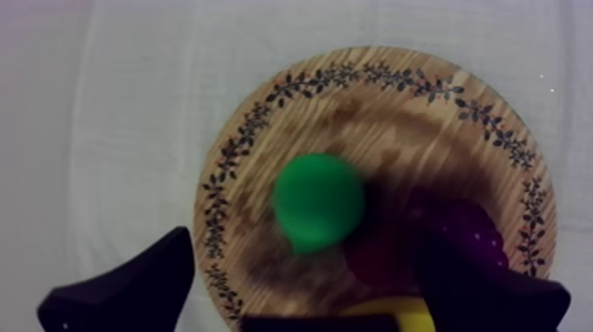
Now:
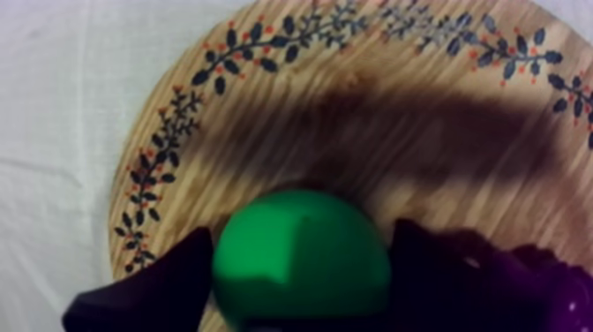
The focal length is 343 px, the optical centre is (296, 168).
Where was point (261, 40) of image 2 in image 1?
[304, 81]
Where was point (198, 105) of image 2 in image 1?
[268, 112]
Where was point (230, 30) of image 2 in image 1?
[288, 74]
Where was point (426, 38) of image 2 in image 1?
[387, 82]
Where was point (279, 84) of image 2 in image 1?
[312, 104]
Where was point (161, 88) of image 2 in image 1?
[247, 102]
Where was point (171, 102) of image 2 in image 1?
[252, 110]
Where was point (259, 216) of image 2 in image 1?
[302, 158]
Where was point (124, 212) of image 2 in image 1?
[212, 174]
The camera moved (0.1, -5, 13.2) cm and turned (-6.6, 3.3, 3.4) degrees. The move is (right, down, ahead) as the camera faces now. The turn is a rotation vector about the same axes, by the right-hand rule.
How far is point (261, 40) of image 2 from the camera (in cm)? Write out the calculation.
Same point in image 1: (304, 81)
Lens distortion: too large to triangulate
Depth by eye ≈ 14.0 cm
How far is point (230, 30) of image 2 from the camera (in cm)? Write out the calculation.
Same point in image 1: (288, 74)
Lens distortion: too large to triangulate
Depth by eye ≈ 14.2 cm
